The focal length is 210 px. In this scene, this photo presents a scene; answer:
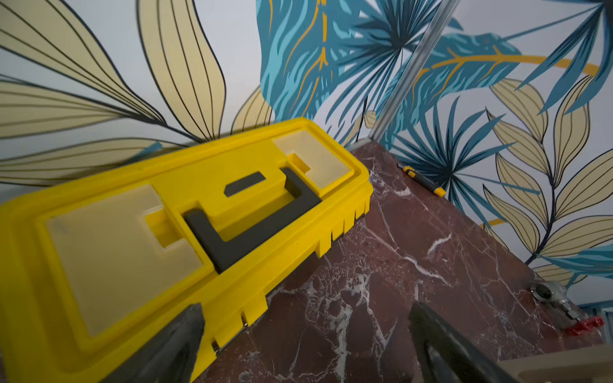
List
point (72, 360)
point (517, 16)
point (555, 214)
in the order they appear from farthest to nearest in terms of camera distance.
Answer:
point (555, 214)
point (517, 16)
point (72, 360)

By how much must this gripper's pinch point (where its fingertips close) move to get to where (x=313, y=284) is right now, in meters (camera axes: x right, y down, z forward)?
(0.013, 0.101, 0.273)

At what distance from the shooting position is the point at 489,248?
1.880 ft

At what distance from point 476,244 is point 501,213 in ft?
0.490

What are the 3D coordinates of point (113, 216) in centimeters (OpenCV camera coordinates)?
(-15.2, 1.9, 16.9)

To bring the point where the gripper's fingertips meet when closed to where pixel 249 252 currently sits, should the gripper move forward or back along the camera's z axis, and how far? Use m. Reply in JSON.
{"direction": "forward", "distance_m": 0.090}

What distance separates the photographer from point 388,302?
38.9 centimetres

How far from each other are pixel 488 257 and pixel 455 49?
0.521 meters

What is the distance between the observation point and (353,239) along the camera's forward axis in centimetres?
45.6

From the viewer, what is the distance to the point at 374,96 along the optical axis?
2.065ft

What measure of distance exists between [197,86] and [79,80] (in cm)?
10.6

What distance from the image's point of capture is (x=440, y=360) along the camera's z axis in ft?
0.253

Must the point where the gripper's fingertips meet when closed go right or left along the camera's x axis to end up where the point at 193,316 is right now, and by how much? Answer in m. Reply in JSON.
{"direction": "left", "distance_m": 0.046}

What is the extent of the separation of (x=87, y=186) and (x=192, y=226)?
0.087m

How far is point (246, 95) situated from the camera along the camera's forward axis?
1.063 feet

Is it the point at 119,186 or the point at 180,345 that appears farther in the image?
the point at 119,186

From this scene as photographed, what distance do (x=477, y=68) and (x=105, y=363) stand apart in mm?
807

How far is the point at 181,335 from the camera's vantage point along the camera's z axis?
79 mm

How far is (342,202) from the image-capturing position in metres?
0.270

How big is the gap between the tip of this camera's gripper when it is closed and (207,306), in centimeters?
9.3

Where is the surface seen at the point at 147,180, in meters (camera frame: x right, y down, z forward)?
(-0.145, -0.009, 0.196)

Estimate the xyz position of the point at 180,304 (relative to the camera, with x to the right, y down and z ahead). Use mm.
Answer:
(-85, 72, 145)

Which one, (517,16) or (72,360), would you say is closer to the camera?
(72,360)

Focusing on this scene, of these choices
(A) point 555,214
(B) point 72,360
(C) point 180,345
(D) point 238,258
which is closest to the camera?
(C) point 180,345

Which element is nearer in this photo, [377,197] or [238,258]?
[238,258]

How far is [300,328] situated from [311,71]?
1.318 ft

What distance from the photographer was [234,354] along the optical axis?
0.916 feet
